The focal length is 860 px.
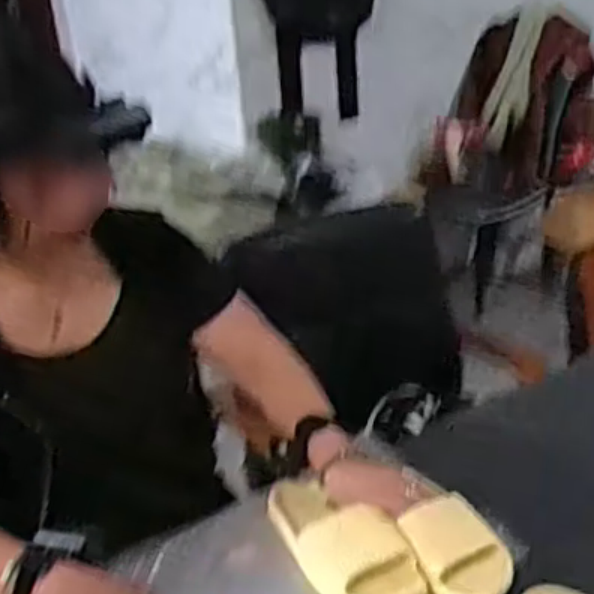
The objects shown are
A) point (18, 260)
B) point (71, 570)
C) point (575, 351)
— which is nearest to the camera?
point (71, 570)

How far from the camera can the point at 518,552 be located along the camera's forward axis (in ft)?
3.043

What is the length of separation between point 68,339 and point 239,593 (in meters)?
0.370

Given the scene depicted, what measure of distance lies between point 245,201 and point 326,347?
2.630 ft

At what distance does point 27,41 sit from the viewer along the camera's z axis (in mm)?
995

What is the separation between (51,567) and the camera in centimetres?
87.1

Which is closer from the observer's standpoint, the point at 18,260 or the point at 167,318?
the point at 18,260

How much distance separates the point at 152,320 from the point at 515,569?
1.795 feet

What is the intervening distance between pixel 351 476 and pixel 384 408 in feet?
2.111

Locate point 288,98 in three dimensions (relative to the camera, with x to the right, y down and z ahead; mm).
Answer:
(-22, -634, 2831)

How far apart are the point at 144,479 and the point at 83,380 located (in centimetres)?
15.3

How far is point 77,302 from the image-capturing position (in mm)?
1058

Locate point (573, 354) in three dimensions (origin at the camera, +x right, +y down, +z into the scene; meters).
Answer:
(0.581, 0.121, 1.759)

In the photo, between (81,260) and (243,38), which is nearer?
(81,260)

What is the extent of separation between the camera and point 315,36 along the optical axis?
2.825m

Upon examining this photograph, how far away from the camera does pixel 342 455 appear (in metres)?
1.019

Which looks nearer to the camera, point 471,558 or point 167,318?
point 471,558

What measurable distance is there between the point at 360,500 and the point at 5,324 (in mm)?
449

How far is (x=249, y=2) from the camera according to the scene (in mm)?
2712

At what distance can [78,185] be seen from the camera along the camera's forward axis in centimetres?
105.1

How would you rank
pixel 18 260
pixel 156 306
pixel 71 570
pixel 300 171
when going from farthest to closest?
pixel 300 171 > pixel 156 306 > pixel 18 260 > pixel 71 570

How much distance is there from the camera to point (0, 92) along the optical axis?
978 millimetres

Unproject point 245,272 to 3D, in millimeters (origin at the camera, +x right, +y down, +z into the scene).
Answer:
(-101, -47, 1730)
